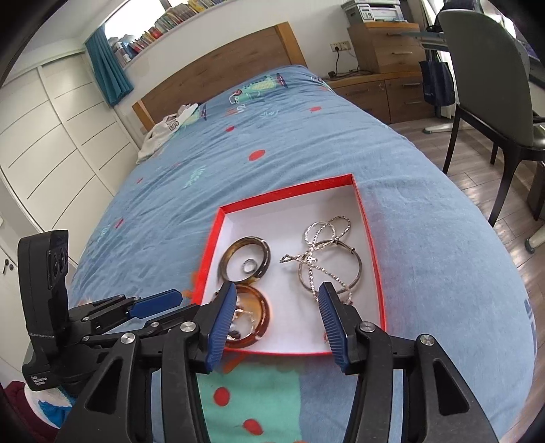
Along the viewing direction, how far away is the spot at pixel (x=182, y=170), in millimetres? 642 mm
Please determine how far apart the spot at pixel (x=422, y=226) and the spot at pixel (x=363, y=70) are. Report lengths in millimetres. 1745 mm
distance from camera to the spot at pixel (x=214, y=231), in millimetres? 293 mm
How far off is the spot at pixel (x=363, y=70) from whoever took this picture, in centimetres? 122.4 cm
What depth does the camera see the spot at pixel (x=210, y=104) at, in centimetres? 120.9 cm
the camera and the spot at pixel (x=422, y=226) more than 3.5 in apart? yep
